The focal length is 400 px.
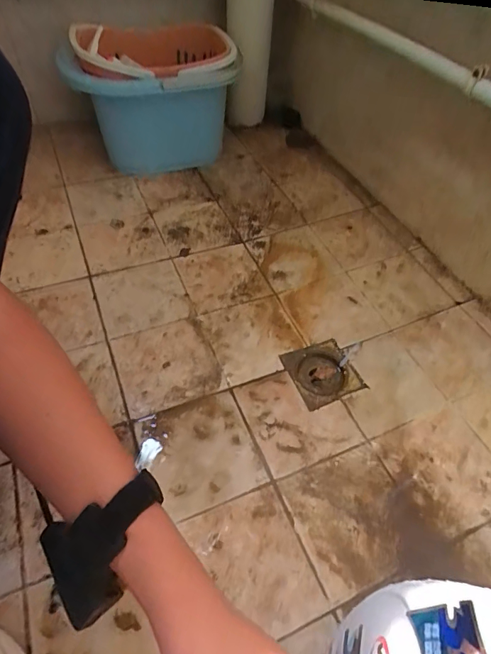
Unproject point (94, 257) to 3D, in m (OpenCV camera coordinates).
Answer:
(-0.278, -0.129, 0.742)

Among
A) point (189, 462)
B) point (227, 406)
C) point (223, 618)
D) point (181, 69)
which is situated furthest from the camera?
point (181, 69)

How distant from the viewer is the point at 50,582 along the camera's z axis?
44.1 centimetres

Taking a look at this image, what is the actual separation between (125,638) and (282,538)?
19.4 centimetres

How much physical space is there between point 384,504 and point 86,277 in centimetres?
58.8

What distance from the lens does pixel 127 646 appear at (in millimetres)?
415

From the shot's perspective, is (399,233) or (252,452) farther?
(399,233)

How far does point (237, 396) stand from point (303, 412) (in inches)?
3.91

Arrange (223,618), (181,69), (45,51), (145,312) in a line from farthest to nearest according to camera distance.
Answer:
(45,51) > (181,69) > (145,312) > (223,618)

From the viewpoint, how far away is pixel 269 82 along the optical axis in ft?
3.422

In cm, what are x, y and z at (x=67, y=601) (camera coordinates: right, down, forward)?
(-12.2, 18.9, 27.7)

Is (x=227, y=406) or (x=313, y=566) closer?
(x=313, y=566)

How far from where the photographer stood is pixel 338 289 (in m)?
0.741

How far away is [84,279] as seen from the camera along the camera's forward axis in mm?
707

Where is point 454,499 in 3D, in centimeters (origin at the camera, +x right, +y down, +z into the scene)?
(27.0, 22.2, 52.1)

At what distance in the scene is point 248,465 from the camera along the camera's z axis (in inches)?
21.04

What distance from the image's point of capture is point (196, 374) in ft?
2.025

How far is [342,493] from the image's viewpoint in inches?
20.39

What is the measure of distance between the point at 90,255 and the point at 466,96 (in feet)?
2.128

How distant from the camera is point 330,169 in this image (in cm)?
94.3

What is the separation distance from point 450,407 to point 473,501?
13.3 centimetres

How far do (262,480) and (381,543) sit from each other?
0.159m

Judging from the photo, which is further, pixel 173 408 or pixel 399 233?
pixel 399 233
